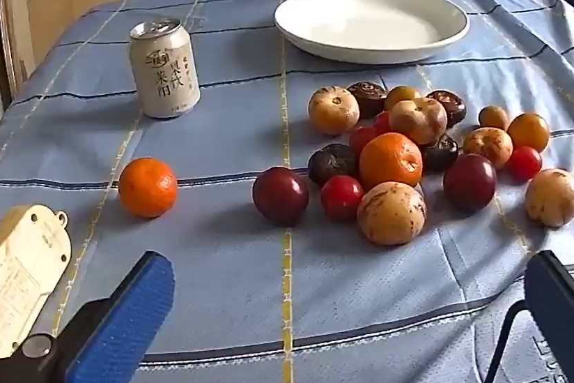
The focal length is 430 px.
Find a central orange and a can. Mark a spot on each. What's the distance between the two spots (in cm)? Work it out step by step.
Central orange: pixel (391, 160), depth ≈ 29.9 cm
Can: pixel (165, 70), depth ≈ 37.9 cm
Difference in the image plane ≈ 22.0 cm
Depth difference = 37.9 - 29.9 = 8.0 cm
Straight-line distance = sqrt(difference in the image plane^2 + depth difference^2) = sqrt(22.0^2 + 8.0^2) = 23.4 cm
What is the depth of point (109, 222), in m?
0.29
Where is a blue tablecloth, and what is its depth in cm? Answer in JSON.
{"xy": [230, 382], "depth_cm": 18.7}
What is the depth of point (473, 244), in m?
0.27
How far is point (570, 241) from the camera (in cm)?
26.7
